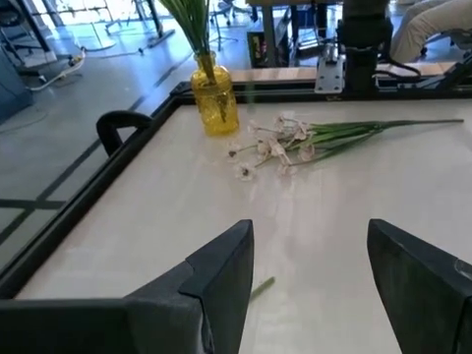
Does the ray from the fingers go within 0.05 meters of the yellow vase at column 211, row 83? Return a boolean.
false
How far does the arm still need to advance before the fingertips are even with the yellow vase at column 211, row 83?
416 millimeters
